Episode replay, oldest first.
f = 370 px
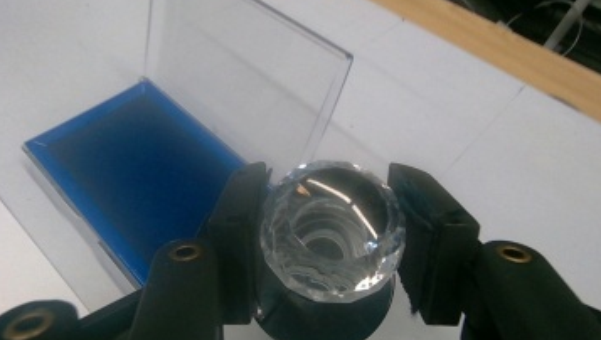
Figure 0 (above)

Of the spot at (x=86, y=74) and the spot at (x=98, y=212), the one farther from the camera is the spot at (x=86, y=74).
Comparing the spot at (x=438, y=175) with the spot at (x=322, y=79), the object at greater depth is the spot at (x=438, y=175).
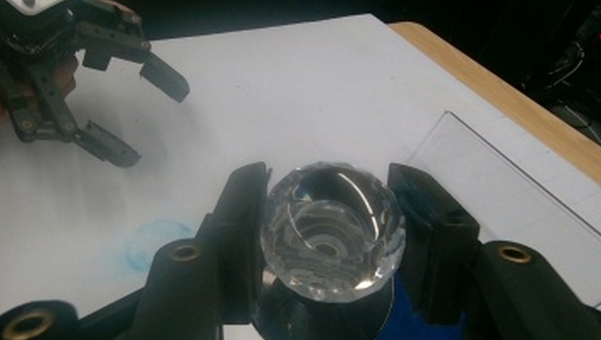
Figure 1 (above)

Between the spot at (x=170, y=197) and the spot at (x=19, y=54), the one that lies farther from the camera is the spot at (x=170, y=197).
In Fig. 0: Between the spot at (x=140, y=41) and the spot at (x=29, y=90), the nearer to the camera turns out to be the spot at (x=29, y=90).
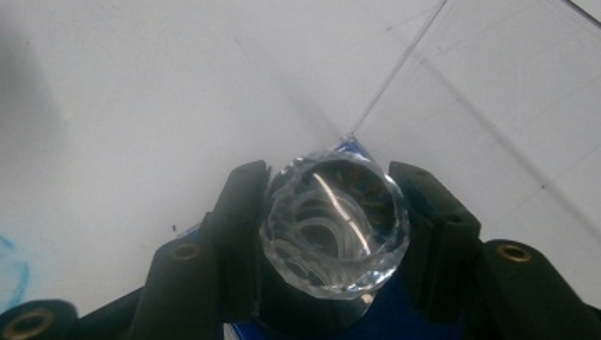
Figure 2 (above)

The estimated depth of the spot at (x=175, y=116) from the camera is 18.2 cm.
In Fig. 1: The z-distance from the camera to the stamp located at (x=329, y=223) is 8.4 cm.
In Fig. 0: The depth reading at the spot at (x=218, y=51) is 20.9 cm.
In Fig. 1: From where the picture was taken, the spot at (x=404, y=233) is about 8.7 cm away.
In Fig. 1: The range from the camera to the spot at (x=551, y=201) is 20.4 cm.
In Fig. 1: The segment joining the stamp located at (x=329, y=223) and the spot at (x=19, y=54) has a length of 24.4 cm.
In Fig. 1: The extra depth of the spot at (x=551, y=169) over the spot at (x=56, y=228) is 10.5 cm.
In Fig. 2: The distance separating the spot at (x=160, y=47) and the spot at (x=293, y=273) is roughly 16.8 cm.
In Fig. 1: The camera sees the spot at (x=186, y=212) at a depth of 27.9 cm.
